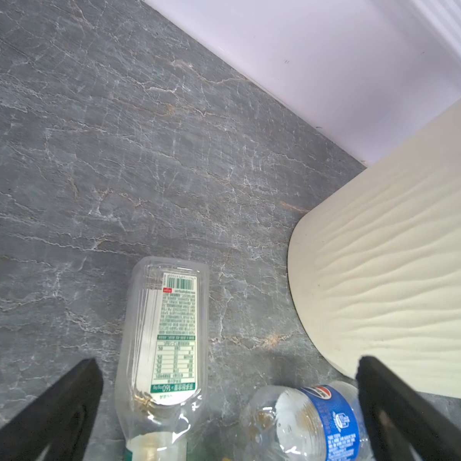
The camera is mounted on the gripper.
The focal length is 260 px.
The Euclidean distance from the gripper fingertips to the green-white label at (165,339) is 9.2 centimetres.
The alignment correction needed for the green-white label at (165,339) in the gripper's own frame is 3.8 centimetres left and 5.4 centimetres down.
